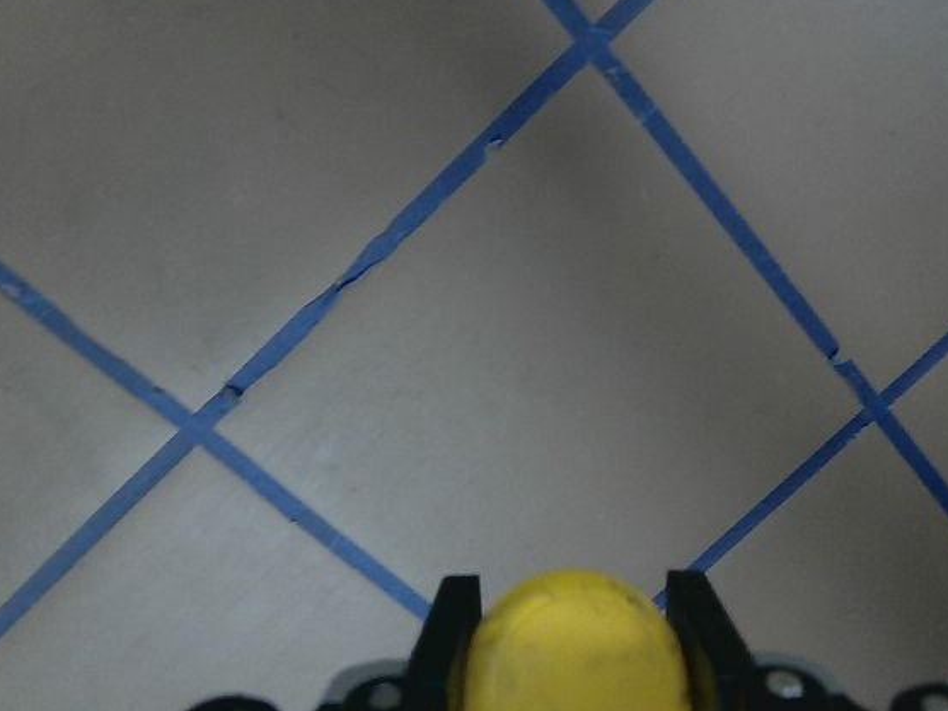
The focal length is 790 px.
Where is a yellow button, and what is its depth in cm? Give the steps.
Location: (577, 662)
Endpoints: (469, 657), (681, 657)
Apparent span = 681 − 469 = 212 px
True span ≈ 3.6 cm
Depth = focal length × true span / apparent span = 790 × 3.6 / 212 = 13.4 cm
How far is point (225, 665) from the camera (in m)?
0.389
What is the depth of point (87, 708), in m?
0.382
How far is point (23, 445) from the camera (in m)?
0.340
